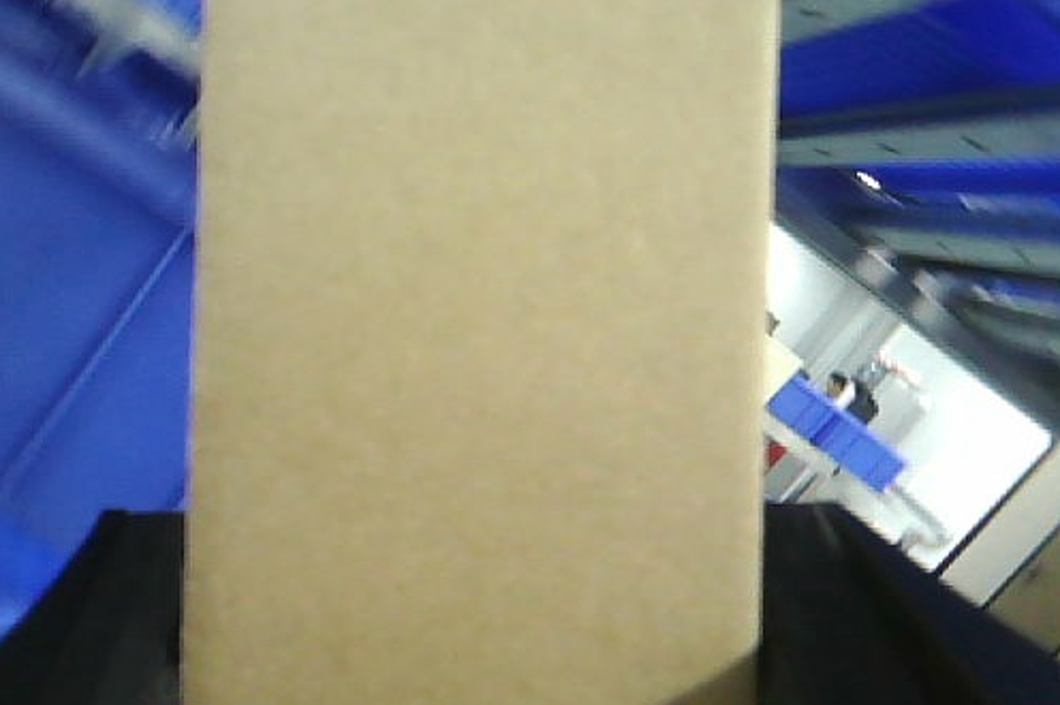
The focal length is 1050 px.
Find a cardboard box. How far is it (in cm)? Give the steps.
Location: (479, 323)
Edges: (195, 313), (763, 331)
Span in the image = √((763 − 195)² + (331 − 313)²) = 568 px
True span ≈ 4.7 cm
Depth = focal length × true span ÷ span in the image = 1050 × 4.7 ÷ 568 = 8.7 cm
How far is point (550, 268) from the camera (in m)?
0.086
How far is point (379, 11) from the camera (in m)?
0.087
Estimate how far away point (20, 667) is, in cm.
8.0
